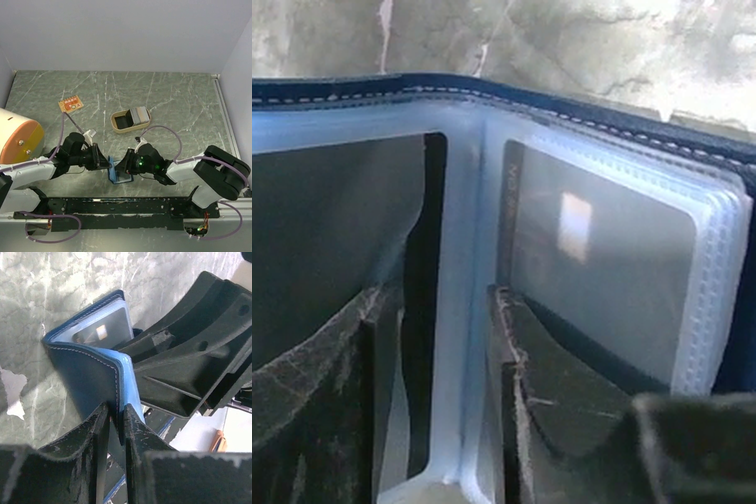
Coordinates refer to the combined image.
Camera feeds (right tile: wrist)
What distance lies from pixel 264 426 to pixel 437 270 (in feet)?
0.264

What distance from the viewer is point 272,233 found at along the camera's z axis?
130mm

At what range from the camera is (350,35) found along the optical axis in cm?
19.1

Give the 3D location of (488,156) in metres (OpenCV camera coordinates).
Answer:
(-0.003, -0.019, 0.147)

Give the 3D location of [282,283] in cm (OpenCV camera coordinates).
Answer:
(-4.2, 0.6, 13.5)

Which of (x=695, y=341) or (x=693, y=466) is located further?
(x=695, y=341)

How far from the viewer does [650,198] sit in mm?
114

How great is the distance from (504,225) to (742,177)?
5.1 cm

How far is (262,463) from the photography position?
6.1 cm

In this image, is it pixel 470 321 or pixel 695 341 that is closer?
pixel 695 341

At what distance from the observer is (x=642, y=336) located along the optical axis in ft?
0.395

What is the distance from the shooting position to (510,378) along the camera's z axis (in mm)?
97

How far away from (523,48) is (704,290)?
6.5 centimetres

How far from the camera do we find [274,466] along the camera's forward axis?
0.209 ft

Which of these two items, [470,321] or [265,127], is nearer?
[265,127]

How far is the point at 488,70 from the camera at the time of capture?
0.506 feet

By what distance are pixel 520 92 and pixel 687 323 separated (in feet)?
0.198

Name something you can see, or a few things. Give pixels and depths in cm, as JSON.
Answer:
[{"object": "inner sleeve", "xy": [460, 217], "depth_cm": 15.3}]
